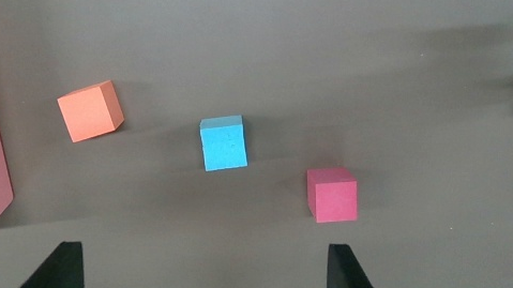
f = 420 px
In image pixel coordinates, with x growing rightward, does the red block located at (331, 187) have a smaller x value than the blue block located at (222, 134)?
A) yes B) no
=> B)
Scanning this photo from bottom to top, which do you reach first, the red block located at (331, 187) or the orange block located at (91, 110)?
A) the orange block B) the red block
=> B)
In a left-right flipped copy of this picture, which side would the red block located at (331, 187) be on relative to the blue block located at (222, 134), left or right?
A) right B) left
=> B)
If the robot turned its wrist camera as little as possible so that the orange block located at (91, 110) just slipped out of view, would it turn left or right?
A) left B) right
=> B)
